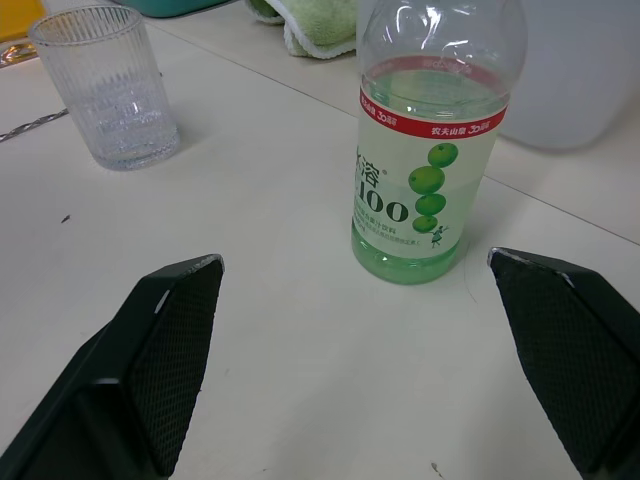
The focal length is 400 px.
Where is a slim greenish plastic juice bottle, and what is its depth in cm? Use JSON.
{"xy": [441, 60], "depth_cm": 13.7}
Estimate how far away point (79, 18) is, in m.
0.269
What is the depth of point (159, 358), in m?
0.065
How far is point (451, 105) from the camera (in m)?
0.144
